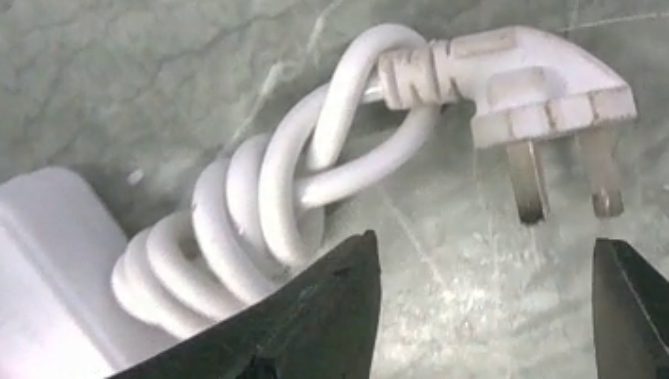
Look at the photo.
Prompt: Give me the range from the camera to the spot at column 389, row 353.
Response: About 20.7 centimetres.

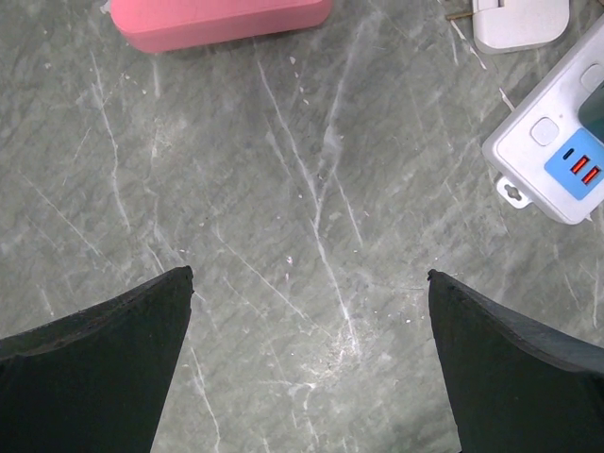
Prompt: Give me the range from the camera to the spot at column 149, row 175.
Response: About 31.4 centimetres.

